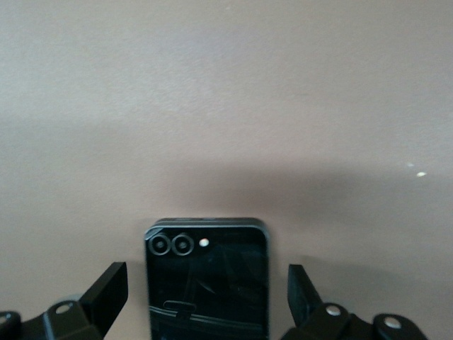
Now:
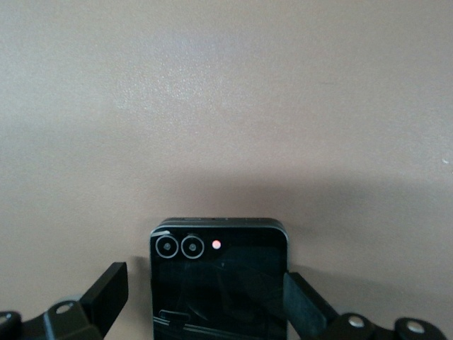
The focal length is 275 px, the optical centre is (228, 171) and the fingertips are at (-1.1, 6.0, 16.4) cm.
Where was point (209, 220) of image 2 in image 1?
[198, 220]
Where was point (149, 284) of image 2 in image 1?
[146, 278]
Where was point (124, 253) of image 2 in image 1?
[122, 251]
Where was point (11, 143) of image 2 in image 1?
[12, 141]
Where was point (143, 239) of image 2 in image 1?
[140, 236]
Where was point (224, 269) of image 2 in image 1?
[212, 264]
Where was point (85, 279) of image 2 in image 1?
[86, 277]
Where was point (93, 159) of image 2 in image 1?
[93, 156]
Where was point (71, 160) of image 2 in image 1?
[70, 157]
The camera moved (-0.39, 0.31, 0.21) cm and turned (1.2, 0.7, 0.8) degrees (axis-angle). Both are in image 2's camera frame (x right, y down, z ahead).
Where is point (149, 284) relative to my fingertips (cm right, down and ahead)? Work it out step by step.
In image 1: (146, 278)
Lens distortion: small
Without the rotation = (146, 278) rotated by (-1.2, -0.7, -0.8) degrees = (143, 286)
Disparity in x = 143 - 149 = -6 px, too small to triangulate
Depth ~ 15.8 cm
Right of the camera = (x - centre x) * depth / focal length = (149 - 228) * 15.8 / 275 = -4.5 cm
Down from the camera = (y - centre y) * depth / focal length = (284 - 171) * 15.8 / 275 = 6.5 cm
Offset = (right, down, depth) - fingertips = (-4.5, 6.5, 15.8) - (-1.1, 6.0, 16.4) = (-3.4, 0.5, -0.6) cm
Is that point where the fingertips would close? maybe
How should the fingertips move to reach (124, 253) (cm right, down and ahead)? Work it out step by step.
In image 1: (122, 251)
Lens distortion: small
Without the rotation = (122, 251) rotated by (-1.2, -0.7, -0.8) degrees = (119, 259)
Disparity in y = 259 - 253 = 6 px, too small to triangulate
Depth ~ 15.7 cm
Right of the camera = (x - centre x) * depth / focal length = (124 - 228) * 15.7 / 275 = -5.9 cm
Down from the camera = (y - centre y) * depth / focal length = (253 - 171) * 15.7 / 275 = 4.7 cm
Offset = (right, down, depth) - fingertips = (-5.9, 4.7, 15.7) - (-1.1, 6.0, 16.4) = (-4.8, -1.3, -0.7) cm
Is that point where the fingertips would close? maybe
